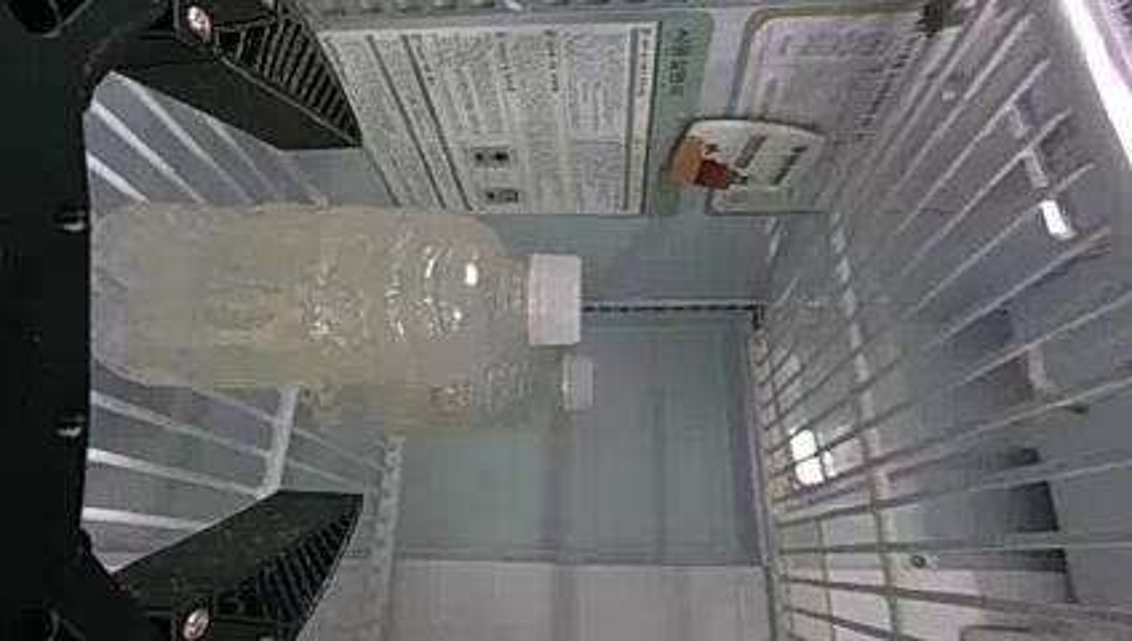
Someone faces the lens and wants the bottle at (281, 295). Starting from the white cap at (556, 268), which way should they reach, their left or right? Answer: right
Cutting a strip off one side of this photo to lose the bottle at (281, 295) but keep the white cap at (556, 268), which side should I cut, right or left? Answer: left
